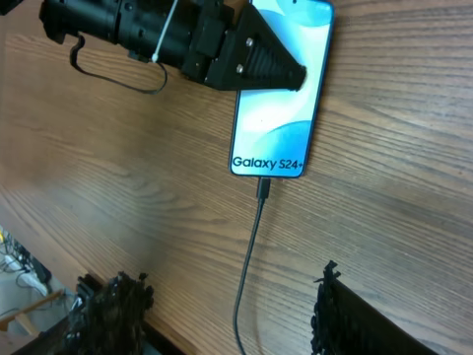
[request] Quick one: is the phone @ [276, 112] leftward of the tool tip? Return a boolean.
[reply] False
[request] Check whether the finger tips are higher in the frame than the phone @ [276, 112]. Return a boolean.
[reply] False
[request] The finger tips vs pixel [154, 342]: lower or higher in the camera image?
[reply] Higher
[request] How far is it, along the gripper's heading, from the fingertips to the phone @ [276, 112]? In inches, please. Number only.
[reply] 9.0
